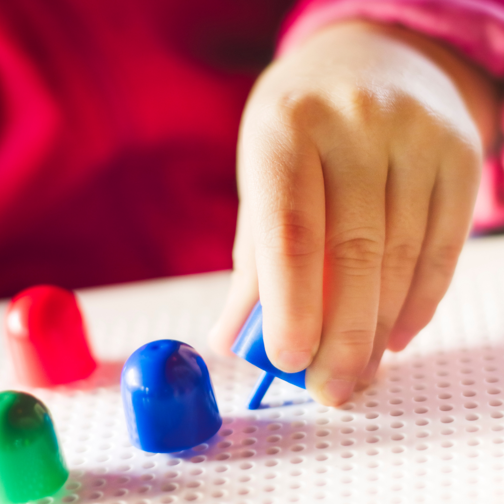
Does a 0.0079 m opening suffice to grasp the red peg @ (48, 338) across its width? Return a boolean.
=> false
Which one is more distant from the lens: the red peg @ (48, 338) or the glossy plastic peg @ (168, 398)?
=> the red peg
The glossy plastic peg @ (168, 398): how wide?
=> 0.02 m
